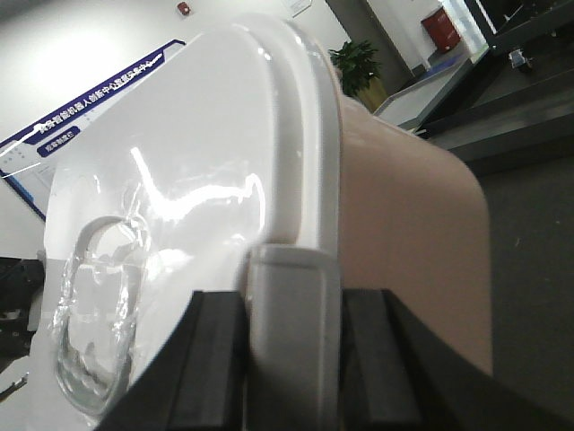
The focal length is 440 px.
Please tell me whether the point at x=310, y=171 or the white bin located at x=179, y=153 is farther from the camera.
It's the white bin located at x=179, y=153.
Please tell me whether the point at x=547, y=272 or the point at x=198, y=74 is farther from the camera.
It's the point at x=547, y=272.
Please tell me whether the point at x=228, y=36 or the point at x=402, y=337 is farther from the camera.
It's the point at x=228, y=36.
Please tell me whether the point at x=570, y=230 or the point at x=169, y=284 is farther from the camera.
It's the point at x=570, y=230.
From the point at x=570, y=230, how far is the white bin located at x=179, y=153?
Straight line: 62cm.
